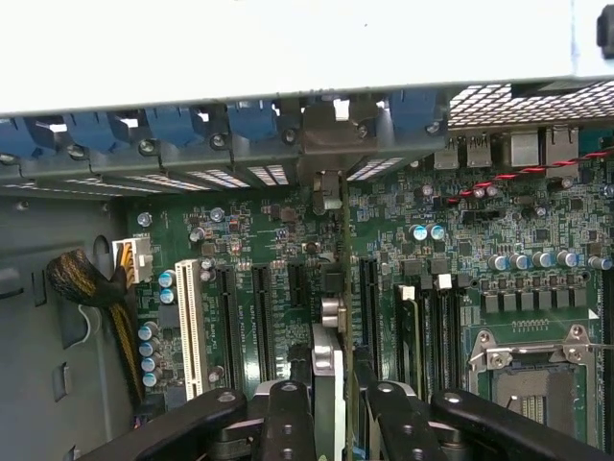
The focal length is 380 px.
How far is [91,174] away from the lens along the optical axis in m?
0.111

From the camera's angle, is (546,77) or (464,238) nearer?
(546,77)

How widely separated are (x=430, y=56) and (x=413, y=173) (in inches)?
6.00

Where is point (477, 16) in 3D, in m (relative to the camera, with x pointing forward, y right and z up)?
(0.065, 0.030, 0.038)

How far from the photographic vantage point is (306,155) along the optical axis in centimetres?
11.0

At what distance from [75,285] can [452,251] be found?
190 mm

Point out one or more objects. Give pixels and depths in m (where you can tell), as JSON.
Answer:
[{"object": "gpu", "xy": [328, 354]}, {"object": "motherboard", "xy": [289, 240], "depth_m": 0.217}, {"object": "empty processor socket", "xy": [531, 378], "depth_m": 0.222}]

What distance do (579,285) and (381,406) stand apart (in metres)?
0.190

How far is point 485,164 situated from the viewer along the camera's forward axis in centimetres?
20.1

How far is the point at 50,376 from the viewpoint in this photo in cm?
15.5

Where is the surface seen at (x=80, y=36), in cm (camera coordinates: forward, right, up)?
(6.4, -3.9, 3.4)

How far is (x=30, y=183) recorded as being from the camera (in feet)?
0.389

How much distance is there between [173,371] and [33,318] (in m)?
0.090

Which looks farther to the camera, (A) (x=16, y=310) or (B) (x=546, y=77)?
(A) (x=16, y=310)

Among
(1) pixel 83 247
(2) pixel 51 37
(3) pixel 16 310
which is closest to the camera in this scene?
(2) pixel 51 37

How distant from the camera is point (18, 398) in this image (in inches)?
5.42

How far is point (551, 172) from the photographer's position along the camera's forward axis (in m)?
0.190

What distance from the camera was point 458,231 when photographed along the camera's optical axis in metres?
0.217
